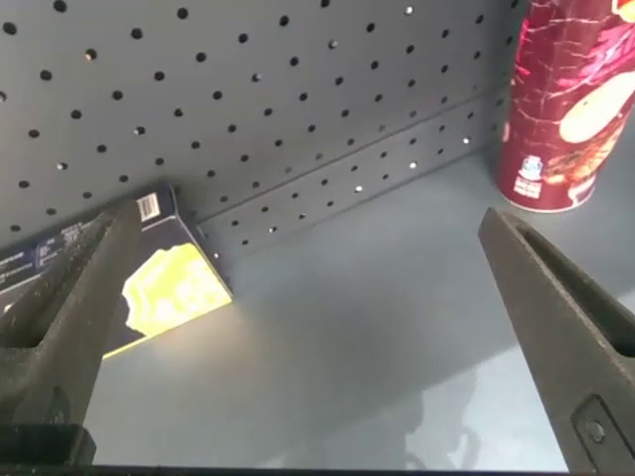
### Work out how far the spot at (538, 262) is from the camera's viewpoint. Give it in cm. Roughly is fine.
about 10 centimeters

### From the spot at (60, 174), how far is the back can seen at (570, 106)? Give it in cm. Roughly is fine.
about 30 centimeters

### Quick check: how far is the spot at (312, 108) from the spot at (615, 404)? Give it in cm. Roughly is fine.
about 25 centimeters

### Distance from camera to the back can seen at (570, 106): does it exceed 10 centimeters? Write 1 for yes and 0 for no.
1

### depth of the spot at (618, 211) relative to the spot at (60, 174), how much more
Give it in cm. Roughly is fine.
about 9 centimeters

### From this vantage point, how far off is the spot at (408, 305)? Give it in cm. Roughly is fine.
about 31 centimeters

